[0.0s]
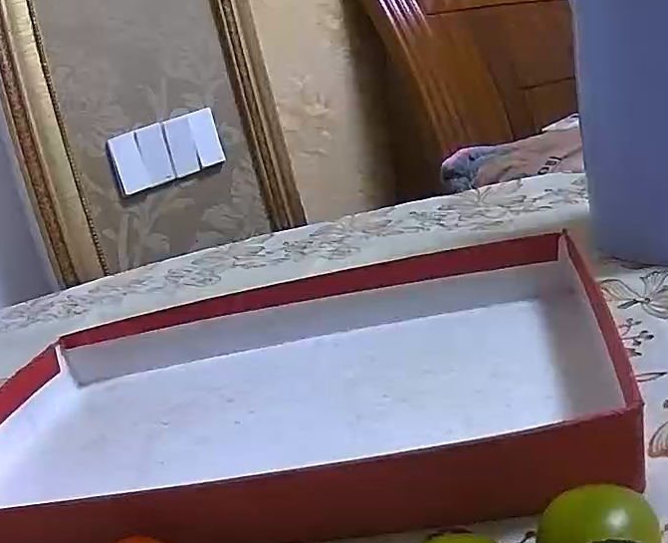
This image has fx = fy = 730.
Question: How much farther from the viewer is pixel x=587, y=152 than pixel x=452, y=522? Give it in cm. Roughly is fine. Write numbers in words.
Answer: Twenty-two centimetres

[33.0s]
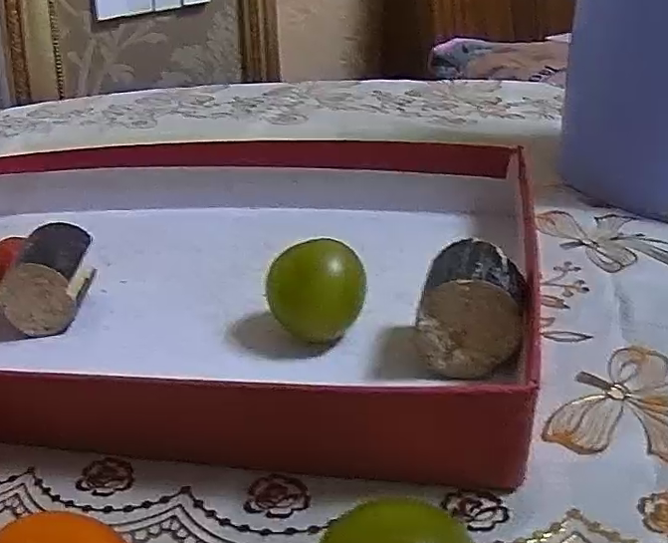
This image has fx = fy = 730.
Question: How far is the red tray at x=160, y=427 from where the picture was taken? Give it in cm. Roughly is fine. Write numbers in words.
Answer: Twenty centimetres

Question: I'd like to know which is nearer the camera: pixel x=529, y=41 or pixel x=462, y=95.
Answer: Pixel x=462, y=95

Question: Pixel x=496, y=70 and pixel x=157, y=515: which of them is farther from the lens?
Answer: Pixel x=496, y=70

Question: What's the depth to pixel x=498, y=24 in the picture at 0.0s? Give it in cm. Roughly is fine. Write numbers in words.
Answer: One hundred forty-two centimetres

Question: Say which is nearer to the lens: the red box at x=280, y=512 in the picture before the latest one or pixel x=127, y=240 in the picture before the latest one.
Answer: The red box at x=280, y=512 in the picture before the latest one

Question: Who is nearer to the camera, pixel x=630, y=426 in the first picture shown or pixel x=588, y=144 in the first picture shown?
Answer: Pixel x=630, y=426 in the first picture shown

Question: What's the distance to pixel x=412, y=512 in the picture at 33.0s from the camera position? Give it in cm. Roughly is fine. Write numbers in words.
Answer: Thirteen centimetres

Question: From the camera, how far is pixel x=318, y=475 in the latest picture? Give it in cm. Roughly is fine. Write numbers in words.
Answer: Twenty centimetres

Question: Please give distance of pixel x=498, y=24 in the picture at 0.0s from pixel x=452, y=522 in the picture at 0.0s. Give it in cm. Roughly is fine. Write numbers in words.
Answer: One hundred thirty-five centimetres

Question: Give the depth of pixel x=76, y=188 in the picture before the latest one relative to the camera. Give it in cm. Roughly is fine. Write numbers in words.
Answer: One hundred four centimetres

